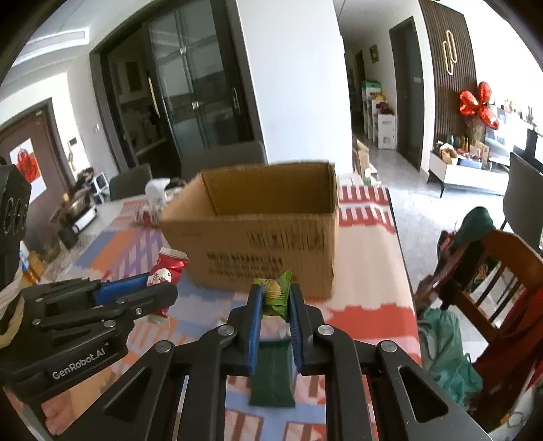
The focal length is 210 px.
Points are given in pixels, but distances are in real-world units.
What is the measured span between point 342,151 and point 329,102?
1.152ft

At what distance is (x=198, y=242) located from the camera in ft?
0.837

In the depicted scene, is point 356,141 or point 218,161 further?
point 356,141

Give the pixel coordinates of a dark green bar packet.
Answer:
(273, 373)

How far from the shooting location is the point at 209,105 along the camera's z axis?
51.45 inches

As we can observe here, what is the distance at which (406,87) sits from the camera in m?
2.054

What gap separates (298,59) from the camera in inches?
37.06

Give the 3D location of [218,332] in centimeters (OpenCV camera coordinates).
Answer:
(-2.2, 3.8, 7.2)

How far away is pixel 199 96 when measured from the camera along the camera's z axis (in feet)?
4.137

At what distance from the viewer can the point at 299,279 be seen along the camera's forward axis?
0.261 m

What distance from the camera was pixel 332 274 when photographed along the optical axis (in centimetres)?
24.3

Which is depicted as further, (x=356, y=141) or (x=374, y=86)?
(x=374, y=86)

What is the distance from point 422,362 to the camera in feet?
0.884

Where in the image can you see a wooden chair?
[492, 288]

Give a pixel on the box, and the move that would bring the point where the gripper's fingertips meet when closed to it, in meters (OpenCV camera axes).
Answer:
(265, 234), offset (-0.011, -0.035, 0.091)

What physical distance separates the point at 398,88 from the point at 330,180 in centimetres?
332.8

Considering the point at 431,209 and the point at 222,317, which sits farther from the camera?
the point at 431,209

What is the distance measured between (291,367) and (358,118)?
15.412ft

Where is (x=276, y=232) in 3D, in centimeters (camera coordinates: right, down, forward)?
(0.1, -0.1, 21.4)

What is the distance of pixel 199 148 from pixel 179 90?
536 mm

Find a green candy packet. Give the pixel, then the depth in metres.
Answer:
(275, 293), 0.108 metres
